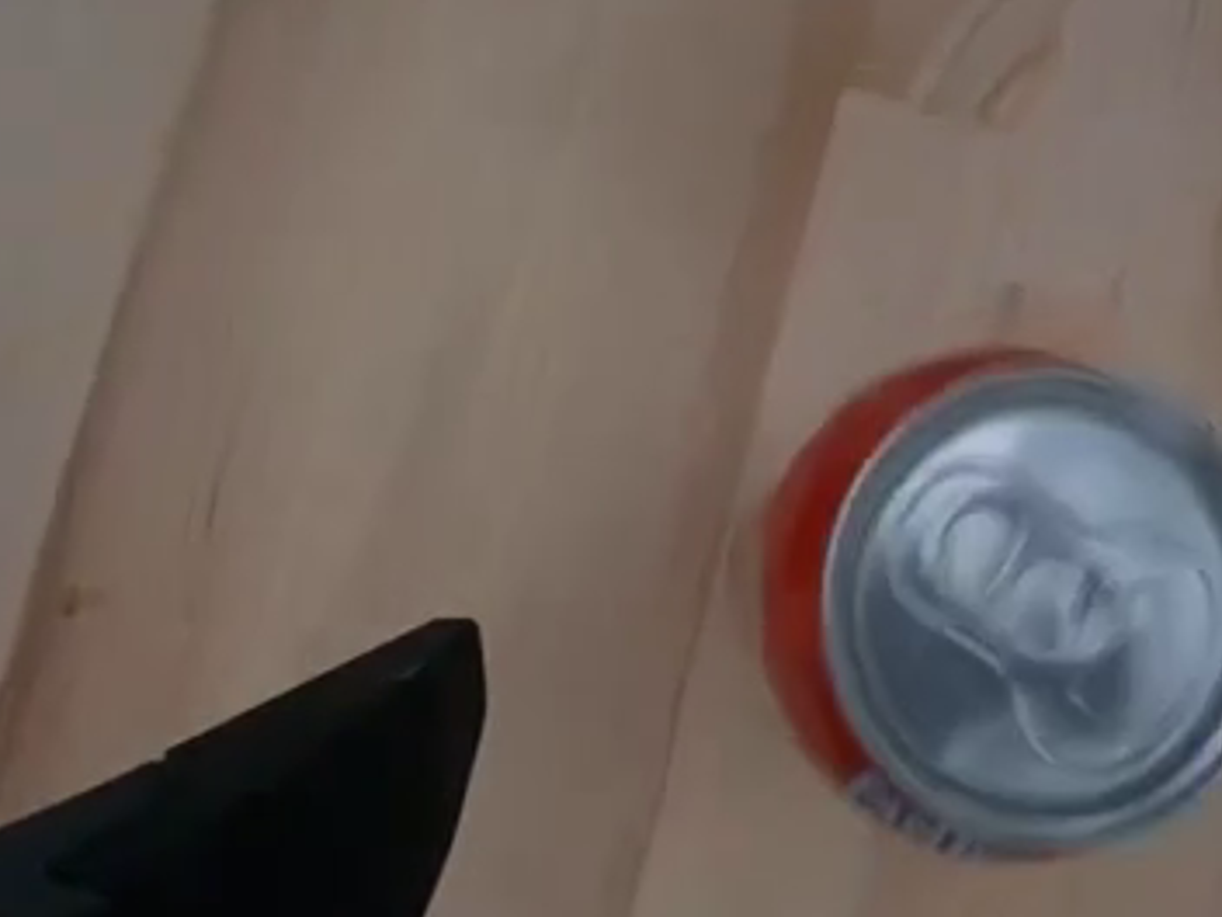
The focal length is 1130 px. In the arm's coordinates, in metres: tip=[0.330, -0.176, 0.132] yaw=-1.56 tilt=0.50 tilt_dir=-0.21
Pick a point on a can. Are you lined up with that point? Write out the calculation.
Can: pixel (1029, 620)
Spot straight below the gripper: (858, 674)
Gap right in the picture ≈ 0.020 m
Gap up in the picture ≈ 0.006 m
Picture right, in the arm's axes = (cos(yaw), sin(yaw)) = (cos(-1.56), sin(-1.56)) = (0.011, -1.000)
Picture up, in the arm's axes = (-sin(yaw), cos(yaw)) = (1.000, 0.011)
Move = gap right · picture right + gap up · picture up = 0.020 · (0.011, -1.000) + 0.006 · (1.000, 0.011) = (0.006, -0.020) m
Goal = tip + move = (0.330, -0.176) + (0.006, -0.020) = (0.336, -0.196) m
Distance to move = √(0.006² + (-0.020)²) = 0.021 m
Lined up (within 0.02 m)? 0.021 ≥ 0.02, so no
